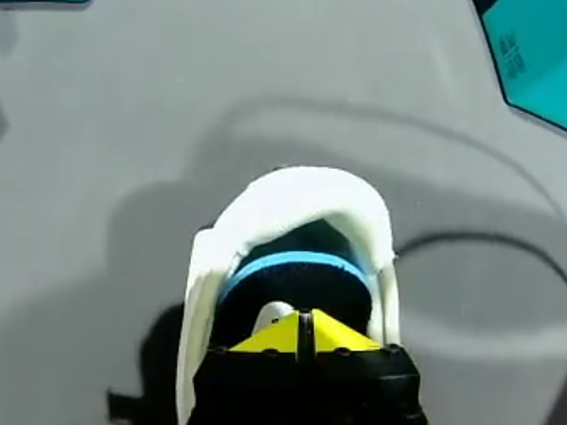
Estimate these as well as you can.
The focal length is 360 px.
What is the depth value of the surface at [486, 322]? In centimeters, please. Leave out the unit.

22.8

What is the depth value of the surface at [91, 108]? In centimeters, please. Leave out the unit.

20.9

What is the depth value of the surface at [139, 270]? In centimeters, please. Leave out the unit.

19.2

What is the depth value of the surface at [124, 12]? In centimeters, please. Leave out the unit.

23.3

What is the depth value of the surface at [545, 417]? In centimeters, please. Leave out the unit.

21.4

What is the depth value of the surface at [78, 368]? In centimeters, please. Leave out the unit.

16.8

